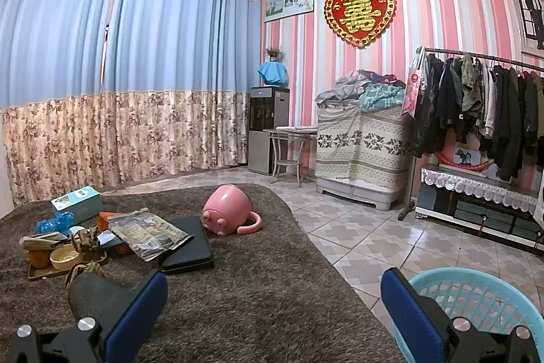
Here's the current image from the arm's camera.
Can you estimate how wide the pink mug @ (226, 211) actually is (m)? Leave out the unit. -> 0.086
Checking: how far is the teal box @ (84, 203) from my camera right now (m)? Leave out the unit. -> 0.433
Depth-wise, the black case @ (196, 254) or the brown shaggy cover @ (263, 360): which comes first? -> brown shaggy cover
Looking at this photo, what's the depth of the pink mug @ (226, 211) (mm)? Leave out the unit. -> 423
